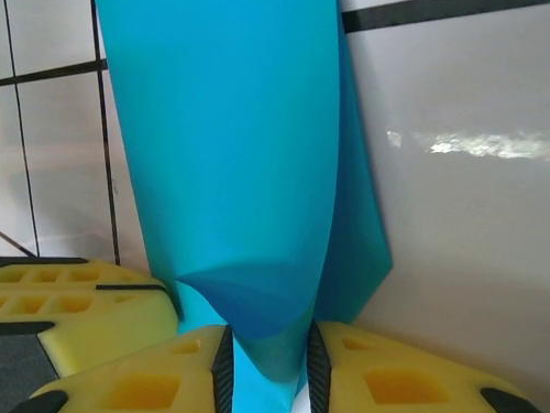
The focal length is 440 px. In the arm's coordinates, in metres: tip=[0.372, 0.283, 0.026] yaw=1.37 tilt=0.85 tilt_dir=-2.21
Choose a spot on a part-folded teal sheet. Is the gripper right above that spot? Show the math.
Part-folded teal sheet: pixel (229, 54)
Spot straight below the gripper: (289, 336)
Offset right in the picture ~ -0.021 m
Offset up in the picture ~ 0.064 m
Picture right, in the arm's axes = (cos(yaw), sin(yaw)) = (cos(1.37), sin(1.37)) = (0.199, 0.980)
Picture up, in the arm's axes = (-sin(yaw), cos(yaw)) = (-0.980, 0.199)
Move = offset right * picture right + offset up * picture up = -0.021 * (0.199, 0.980) + 0.064 * (-0.980, 0.199) = (-0.067, -0.008) m
Target = tip + move = (0.372, 0.283) + (-0.067, -0.008) = (0.305, 0.275) m
Length of the move = sqrt((-0.067)**2 + (-0.008)**2) = 0.067 m
Lined up (within 0.02 m)? 0.067 >= 0.02, so no
